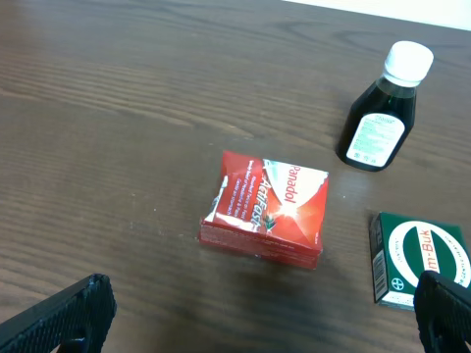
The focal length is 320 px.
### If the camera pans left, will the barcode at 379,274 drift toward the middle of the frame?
No

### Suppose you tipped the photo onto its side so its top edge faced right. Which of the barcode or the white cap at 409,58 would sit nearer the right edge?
The white cap

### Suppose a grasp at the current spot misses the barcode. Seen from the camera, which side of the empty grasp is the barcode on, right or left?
Right

